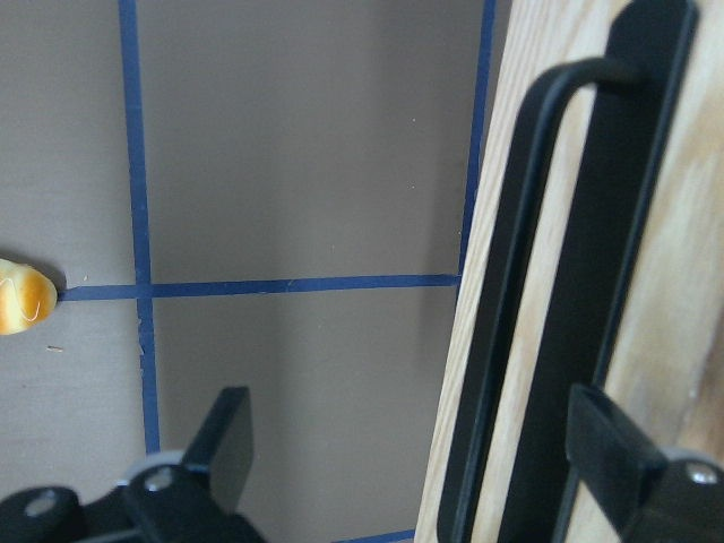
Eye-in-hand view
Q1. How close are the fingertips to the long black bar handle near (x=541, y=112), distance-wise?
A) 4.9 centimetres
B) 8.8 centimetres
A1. B)

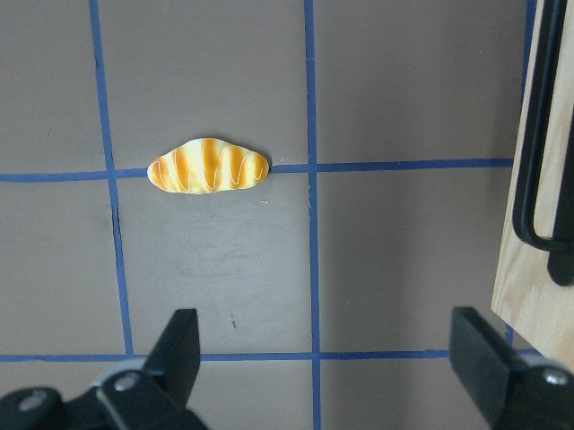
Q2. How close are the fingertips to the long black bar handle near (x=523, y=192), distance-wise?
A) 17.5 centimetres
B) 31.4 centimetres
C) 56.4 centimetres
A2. A)

